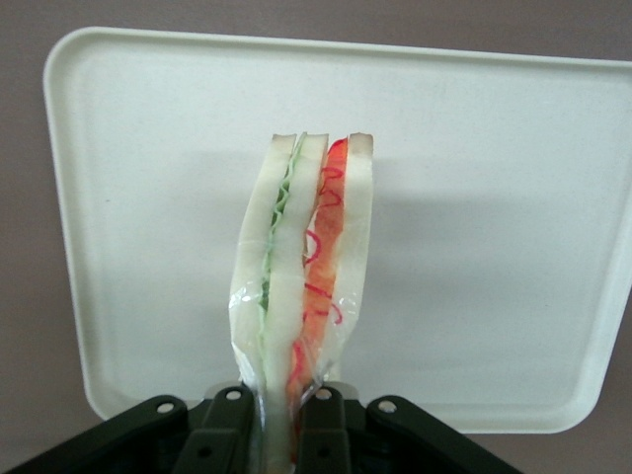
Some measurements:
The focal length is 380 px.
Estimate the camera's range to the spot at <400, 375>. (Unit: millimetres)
290 millimetres

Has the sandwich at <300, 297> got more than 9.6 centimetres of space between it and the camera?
yes

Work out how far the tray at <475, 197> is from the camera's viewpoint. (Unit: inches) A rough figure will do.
10 inches

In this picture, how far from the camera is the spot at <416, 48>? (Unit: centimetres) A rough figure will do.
23 centimetres

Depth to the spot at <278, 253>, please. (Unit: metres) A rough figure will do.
0.13 metres

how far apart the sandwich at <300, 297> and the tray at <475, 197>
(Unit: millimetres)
176 millimetres

